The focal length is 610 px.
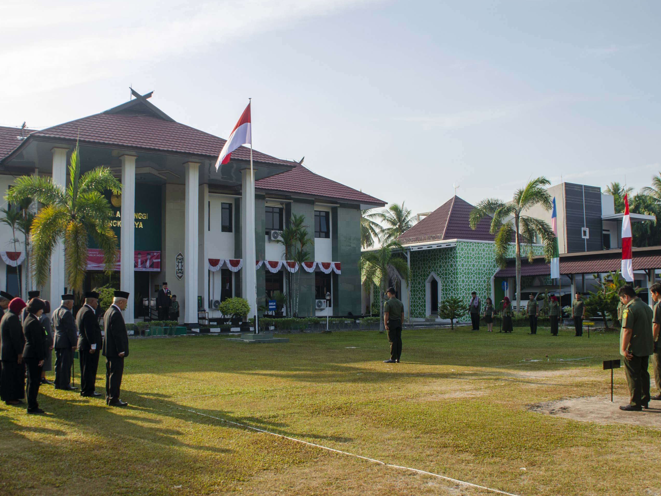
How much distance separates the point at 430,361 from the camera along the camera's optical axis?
14.1 metres

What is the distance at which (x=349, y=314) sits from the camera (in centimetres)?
3247

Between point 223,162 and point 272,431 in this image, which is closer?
point 272,431

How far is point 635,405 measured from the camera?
324 inches

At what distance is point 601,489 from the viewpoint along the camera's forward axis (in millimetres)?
4926

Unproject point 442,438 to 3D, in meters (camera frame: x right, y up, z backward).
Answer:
(1.18, -2.01, -6.54)

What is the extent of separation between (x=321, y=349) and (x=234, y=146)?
23.5 feet

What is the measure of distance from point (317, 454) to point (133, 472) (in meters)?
1.73

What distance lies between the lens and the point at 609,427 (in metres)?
7.12

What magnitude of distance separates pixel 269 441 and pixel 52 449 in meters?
2.20

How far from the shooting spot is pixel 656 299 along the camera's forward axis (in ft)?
30.1

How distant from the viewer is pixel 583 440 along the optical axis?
6.50m

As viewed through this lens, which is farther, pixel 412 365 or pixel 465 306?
pixel 465 306

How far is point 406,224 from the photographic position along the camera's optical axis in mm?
53876

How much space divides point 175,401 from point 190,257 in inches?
619

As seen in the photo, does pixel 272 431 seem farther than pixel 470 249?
No

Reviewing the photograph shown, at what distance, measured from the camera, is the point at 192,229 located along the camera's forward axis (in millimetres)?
24134

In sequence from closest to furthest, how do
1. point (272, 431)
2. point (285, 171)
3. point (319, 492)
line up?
point (319, 492) < point (272, 431) < point (285, 171)

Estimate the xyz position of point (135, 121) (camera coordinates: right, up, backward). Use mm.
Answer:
(-8393, 5442, -25910)

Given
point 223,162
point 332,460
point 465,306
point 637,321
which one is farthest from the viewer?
point 465,306

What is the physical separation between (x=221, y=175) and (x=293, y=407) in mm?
20248

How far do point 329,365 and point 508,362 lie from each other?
409 cm

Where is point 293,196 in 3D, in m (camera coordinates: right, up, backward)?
(-1.91, 2.62, -30.93)
